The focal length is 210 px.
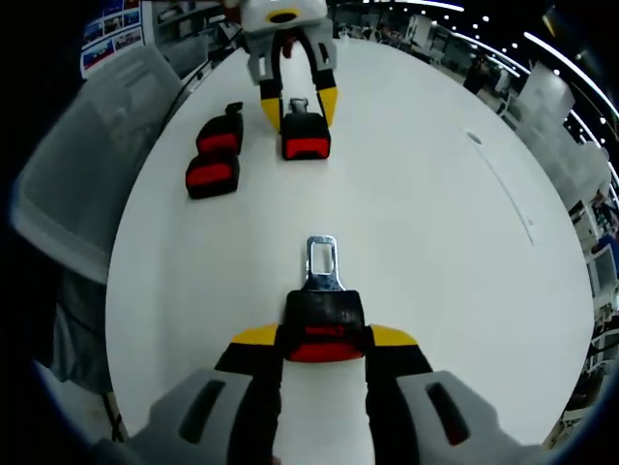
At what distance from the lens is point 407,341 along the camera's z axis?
0.083m

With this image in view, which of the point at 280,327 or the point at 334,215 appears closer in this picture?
the point at 280,327

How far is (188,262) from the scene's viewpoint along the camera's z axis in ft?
0.499

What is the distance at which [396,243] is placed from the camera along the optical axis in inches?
6.97

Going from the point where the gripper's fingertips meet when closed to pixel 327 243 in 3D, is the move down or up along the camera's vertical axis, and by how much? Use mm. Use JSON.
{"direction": "up", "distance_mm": 56}

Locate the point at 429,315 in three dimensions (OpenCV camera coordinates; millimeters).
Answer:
(98, 67, 148)

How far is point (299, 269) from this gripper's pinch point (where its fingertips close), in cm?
5.2

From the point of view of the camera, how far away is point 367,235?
17.8cm

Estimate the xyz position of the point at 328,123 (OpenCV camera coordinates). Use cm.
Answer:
(1.4, -12.5, 20.2)

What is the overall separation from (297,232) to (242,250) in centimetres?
4.9

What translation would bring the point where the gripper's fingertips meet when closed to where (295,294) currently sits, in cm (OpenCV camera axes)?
(-1.7, -2.5, 0.1)

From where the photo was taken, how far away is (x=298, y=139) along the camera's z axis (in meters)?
0.187

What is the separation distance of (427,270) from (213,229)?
0.199m

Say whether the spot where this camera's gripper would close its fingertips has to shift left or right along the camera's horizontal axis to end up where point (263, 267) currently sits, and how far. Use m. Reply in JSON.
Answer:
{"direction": "left", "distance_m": 0.045}

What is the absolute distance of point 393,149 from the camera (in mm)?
244

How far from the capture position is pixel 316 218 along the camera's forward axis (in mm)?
182

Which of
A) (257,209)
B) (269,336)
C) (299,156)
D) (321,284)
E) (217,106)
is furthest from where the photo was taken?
(217,106)

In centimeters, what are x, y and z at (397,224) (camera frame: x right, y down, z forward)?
(7.8, -1.2, 18.7)

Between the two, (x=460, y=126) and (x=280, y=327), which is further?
(x=460, y=126)

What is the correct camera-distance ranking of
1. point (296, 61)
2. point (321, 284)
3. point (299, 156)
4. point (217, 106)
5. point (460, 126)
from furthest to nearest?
point (296, 61) > point (460, 126) > point (217, 106) > point (299, 156) > point (321, 284)

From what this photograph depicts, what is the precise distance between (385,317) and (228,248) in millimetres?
139

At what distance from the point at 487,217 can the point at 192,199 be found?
36.7 cm

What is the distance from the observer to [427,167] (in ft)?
0.775

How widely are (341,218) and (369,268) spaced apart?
5.2 cm

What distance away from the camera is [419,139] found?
27.0cm

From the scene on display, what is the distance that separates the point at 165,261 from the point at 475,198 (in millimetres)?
379

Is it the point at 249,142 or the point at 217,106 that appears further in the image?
the point at 217,106
